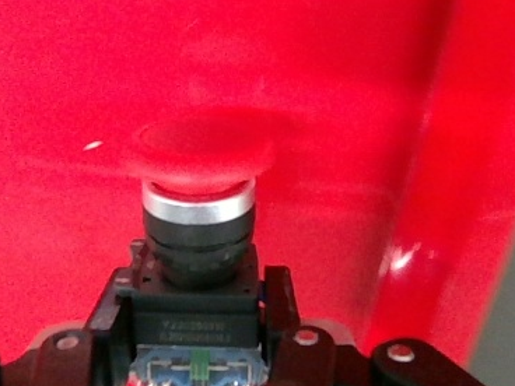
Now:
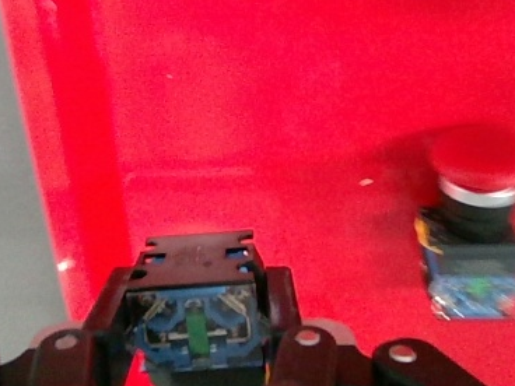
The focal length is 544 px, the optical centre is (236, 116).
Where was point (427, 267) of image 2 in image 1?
hidden
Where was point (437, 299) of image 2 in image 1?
hidden
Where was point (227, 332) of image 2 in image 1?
moved
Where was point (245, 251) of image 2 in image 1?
moved
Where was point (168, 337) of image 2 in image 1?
moved
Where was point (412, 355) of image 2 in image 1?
on the gripper
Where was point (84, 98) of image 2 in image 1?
out of view
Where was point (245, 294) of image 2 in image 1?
moved
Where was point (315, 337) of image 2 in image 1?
on the gripper
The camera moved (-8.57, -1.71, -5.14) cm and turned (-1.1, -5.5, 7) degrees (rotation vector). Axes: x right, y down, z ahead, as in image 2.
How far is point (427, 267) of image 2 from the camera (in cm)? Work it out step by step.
Match in image 1: hidden, so can't triangulate
Depth ≈ 22.2 cm
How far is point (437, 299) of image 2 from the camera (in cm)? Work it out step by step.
Match in image 1: hidden, so can't triangulate
Depth ≈ 22.1 cm
